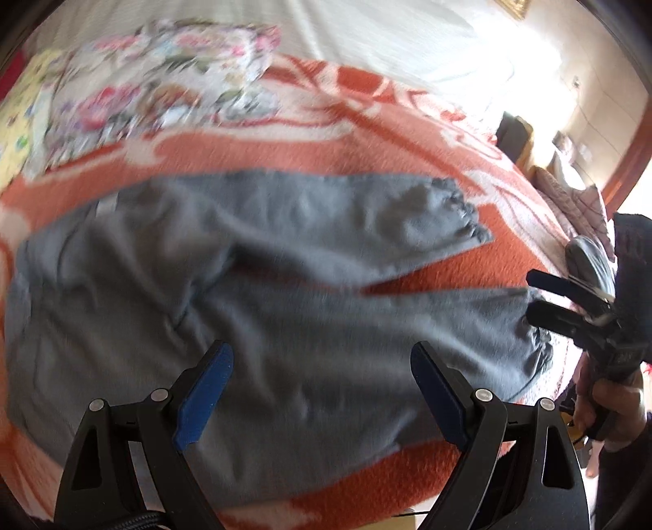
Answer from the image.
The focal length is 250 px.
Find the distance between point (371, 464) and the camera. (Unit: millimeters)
I'd estimate 148mm.
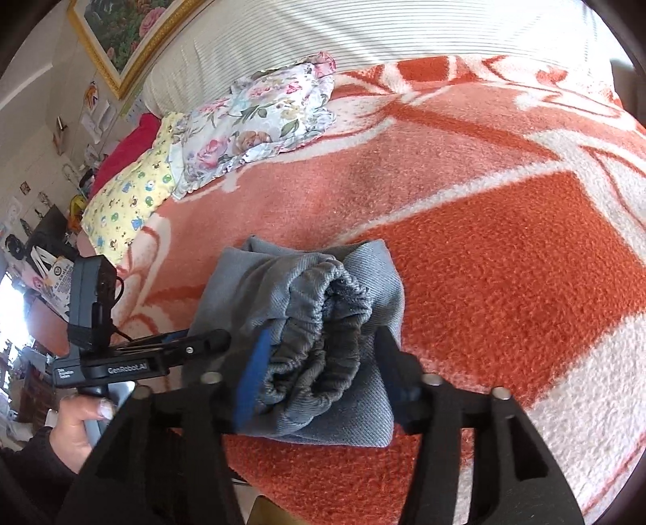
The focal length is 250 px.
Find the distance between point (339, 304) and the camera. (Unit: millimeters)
I'd estimate 134mm.
